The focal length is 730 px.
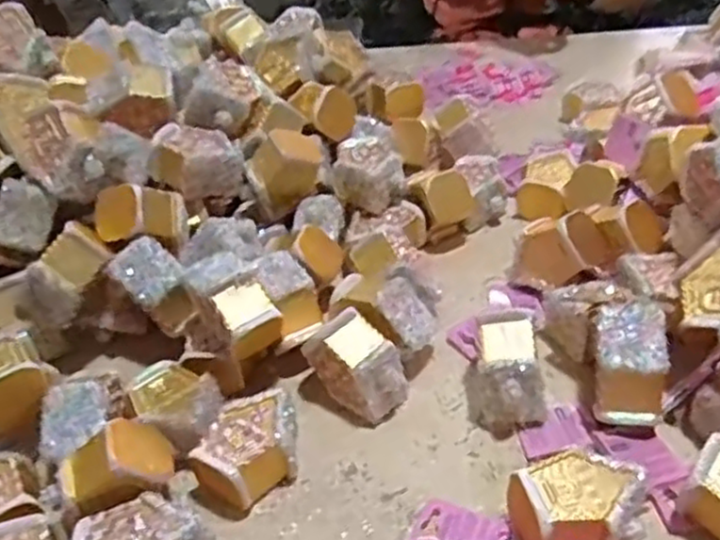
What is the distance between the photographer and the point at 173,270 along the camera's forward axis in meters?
0.632

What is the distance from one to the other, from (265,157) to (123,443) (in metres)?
0.310

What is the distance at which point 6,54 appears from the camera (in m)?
0.771

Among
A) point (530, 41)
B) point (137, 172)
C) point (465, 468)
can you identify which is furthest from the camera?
point (530, 41)

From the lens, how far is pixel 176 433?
1.762 ft

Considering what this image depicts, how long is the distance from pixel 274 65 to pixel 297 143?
0.490ft

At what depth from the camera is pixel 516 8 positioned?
1.250 meters

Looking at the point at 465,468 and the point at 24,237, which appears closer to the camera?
the point at 465,468

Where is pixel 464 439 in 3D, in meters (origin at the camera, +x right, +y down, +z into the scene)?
(0.080, 0.130, 0.556)

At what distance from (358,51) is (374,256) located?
0.335 m

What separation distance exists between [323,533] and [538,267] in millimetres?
302

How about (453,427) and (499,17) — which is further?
(499,17)

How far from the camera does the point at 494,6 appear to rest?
4.138 ft

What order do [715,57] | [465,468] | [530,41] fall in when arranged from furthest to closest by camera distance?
[530,41] > [715,57] > [465,468]

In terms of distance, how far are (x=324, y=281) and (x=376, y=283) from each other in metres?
0.070

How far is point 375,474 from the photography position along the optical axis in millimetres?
537

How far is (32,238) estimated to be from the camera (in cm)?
65.9

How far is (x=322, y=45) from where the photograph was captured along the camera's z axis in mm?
833

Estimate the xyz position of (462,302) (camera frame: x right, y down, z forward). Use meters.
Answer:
(0.095, 0.031, 0.679)

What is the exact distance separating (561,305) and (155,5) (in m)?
1.754

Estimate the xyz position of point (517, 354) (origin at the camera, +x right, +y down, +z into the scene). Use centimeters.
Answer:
(11.7, 6.3, 53.7)

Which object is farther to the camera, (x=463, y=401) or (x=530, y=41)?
(x=530, y=41)

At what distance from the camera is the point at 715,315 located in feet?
1.707
